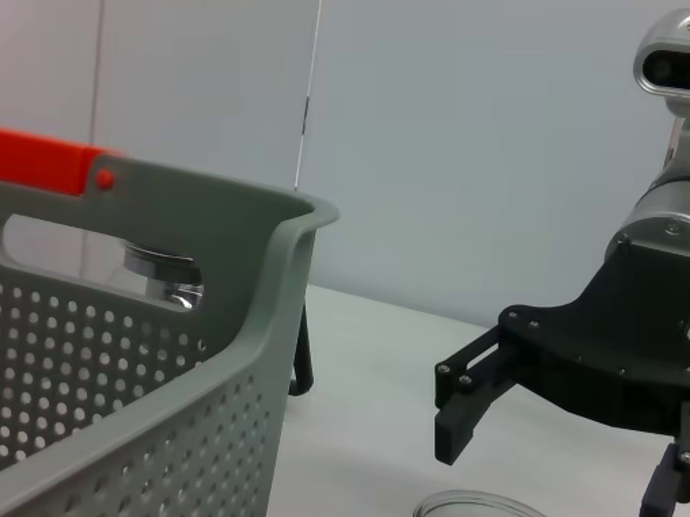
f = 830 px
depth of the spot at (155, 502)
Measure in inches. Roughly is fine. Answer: 9
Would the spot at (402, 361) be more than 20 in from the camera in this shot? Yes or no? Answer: yes
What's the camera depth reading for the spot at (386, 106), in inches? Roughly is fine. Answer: 35
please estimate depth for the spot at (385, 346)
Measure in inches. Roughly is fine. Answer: 30
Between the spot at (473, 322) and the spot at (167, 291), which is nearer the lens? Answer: spot at (167, 291)
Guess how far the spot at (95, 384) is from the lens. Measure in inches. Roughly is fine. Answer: 15
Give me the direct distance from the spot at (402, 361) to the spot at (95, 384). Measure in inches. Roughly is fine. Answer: 15
